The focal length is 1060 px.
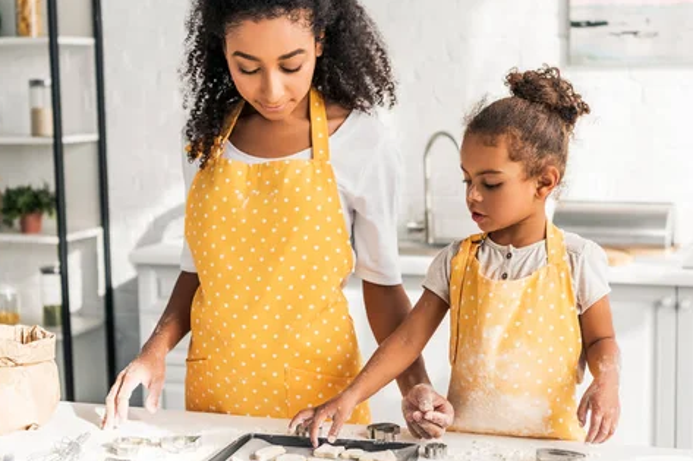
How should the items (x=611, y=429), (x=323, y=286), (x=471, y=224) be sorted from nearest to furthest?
(x=611, y=429)
(x=323, y=286)
(x=471, y=224)

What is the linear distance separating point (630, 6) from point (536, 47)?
1.01ft

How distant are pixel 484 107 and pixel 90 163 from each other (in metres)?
2.46

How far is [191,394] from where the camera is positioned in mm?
1832

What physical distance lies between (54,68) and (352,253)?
2.06 meters

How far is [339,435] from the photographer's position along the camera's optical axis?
1494mm

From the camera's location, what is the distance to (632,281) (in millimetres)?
2757

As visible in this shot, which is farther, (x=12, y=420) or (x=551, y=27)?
(x=551, y=27)

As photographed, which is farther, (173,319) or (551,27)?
(551,27)

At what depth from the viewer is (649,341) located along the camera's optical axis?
2801 millimetres

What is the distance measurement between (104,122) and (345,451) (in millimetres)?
2653

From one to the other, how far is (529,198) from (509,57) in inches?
72.6

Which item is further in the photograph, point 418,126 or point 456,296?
point 418,126

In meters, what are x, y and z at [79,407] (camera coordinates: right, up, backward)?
(-0.43, -0.28, -1.70)

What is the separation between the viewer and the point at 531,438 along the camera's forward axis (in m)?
1.48

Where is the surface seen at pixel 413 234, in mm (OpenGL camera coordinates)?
(221, -14, -3468)

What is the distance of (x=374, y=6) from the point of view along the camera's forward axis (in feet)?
11.4

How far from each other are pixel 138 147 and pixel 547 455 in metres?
2.73

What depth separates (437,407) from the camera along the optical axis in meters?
1.48

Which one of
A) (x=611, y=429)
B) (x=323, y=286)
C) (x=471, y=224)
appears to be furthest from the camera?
(x=471, y=224)

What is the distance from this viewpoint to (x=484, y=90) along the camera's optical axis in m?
3.40

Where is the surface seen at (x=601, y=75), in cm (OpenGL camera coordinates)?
(79, 48, -328)

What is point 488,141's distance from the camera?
1.58 metres
